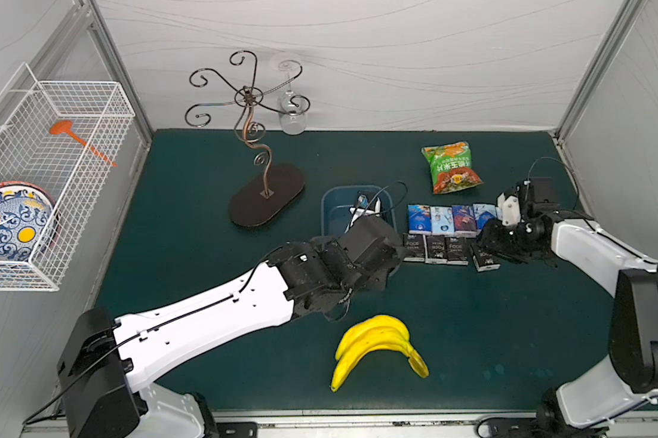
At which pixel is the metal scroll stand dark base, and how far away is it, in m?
(249, 95), 0.862 m
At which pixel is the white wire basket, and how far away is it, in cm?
(18, 201), 63.1 cm
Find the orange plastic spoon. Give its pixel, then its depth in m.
(64, 126), 0.798 m
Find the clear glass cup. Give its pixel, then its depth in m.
(292, 121), 1.014 m
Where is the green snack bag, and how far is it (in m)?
(451, 167), 1.099 m
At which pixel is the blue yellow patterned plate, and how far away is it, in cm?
(15, 220), 63.8 cm
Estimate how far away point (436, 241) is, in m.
0.989
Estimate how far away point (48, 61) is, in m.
0.809
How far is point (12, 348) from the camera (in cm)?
72.7
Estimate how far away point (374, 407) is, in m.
0.796
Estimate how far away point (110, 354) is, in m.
0.414
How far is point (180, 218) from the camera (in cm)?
105.1
